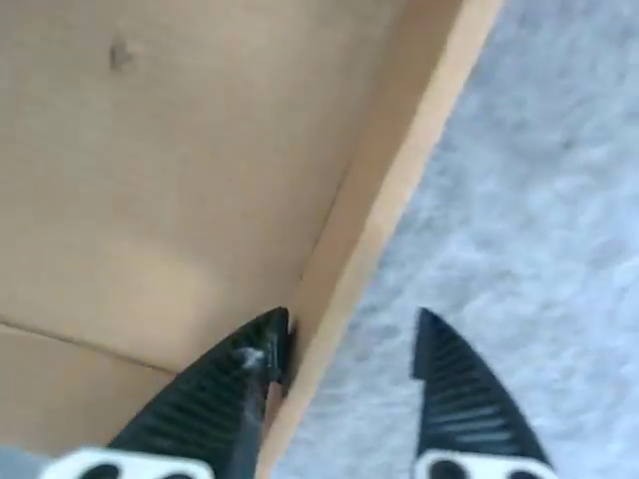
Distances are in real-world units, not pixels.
Please estimate how far the spot at pixel x=234, y=25 lies from the spot at pixel x=63, y=378. Round it.
5 inches
What margin of depth does the spot at pixel x=519, y=252 have over the spot at pixel x=234, y=25? Round it.
1 inch
please estimate depth for the spot at pixel x=250, y=264
Round it.
5 inches
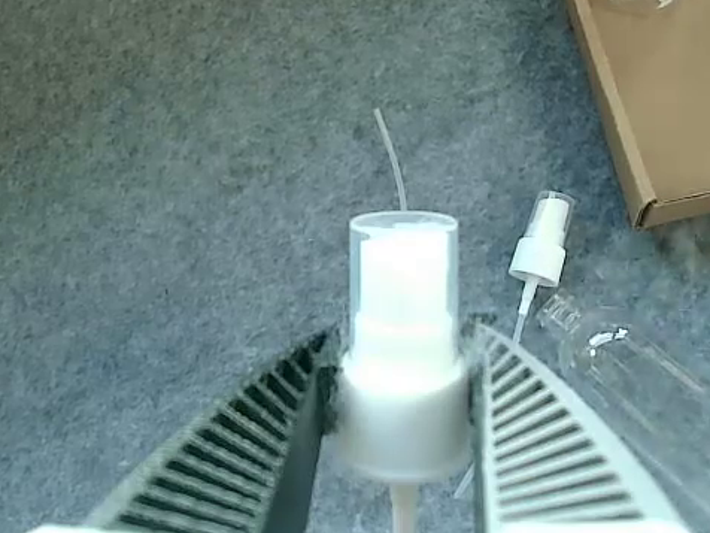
Please estimate how far the spot at pixel x=660, y=84 lies from the spot at pixel x=103, y=323. Round it.
12 inches
What margin of depth does the spot at pixel x=191, y=281 have over the spot at pixel x=609, y=196? Round it.
2 inches
please estimate depth for the spot at pixel x=566, y=70
Round it.
13 inches
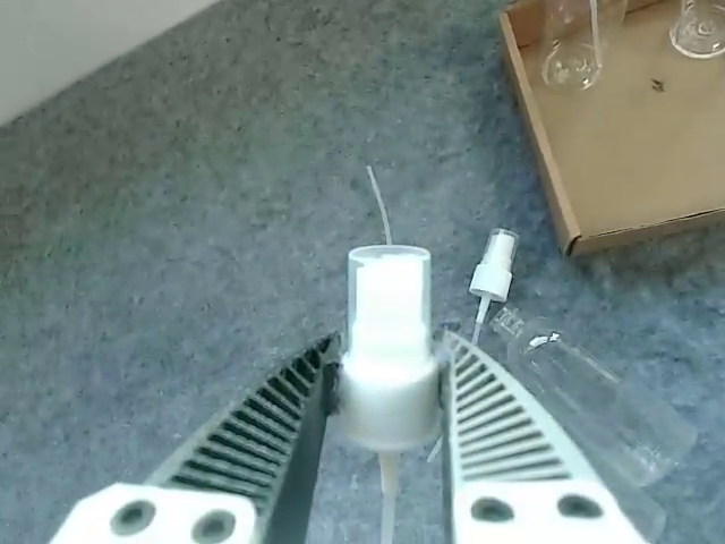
Please estimate how far the spot at pixel x=307, y=52 lies from the spot at pixel x=415, y=134. Round it.
4 inches
What margin of depth does the spot at pixel x=415, y=134 have over the spot at pixel x=694, y=411? Round it.
3 inches
please estimate depth for the spot at pixel x=96, y=457
Round it.
15 inches
